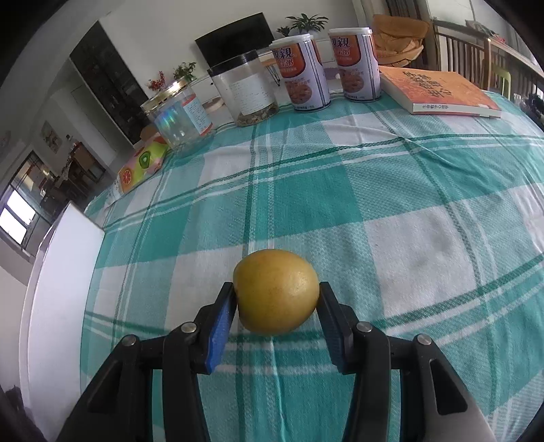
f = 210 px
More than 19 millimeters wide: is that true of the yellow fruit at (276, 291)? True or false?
true

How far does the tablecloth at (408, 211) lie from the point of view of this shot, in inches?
5.6 inches from the camera.

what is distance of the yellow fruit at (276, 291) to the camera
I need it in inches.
Estimated at 3.7 inches.

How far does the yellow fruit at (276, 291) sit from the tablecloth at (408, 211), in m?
Estimated: 0.123 meters.

